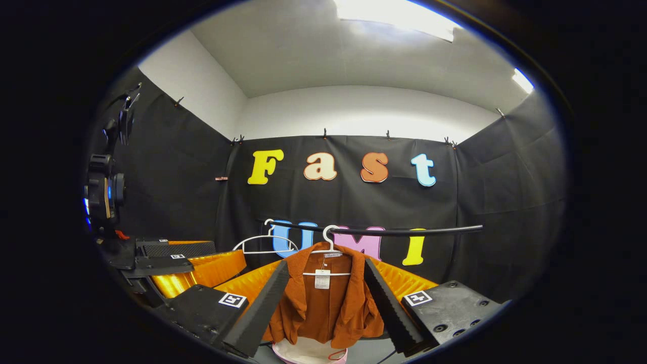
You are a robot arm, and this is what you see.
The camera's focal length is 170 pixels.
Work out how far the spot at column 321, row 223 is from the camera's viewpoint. 95.9 cm
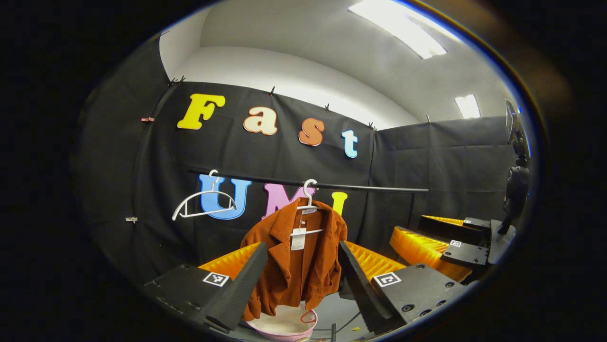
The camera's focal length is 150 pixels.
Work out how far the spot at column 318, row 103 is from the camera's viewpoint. 130.6 cm
